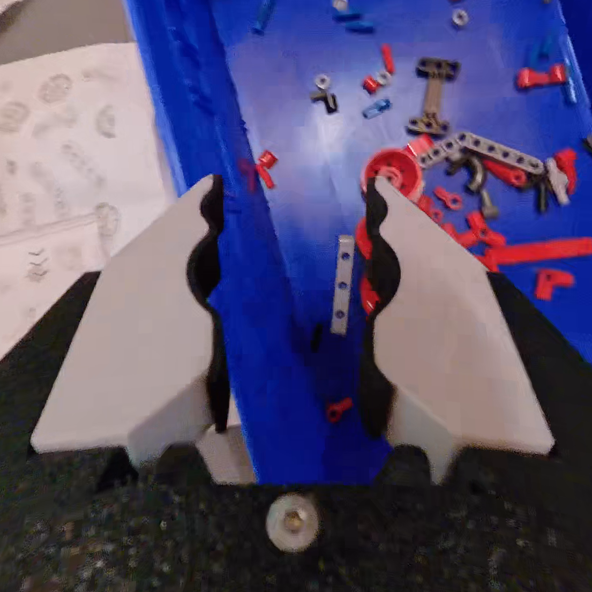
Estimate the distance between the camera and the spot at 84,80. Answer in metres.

0.214 m

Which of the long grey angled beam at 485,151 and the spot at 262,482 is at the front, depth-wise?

the spot at 262,482

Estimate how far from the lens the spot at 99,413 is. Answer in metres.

0.070 m

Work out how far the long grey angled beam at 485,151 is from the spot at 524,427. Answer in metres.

0.192 m

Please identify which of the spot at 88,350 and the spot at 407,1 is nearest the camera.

the spot at 88,350

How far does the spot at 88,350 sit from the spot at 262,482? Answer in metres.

0.104 m

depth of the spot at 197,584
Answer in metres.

0.051 m

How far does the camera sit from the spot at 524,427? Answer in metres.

0.068 m

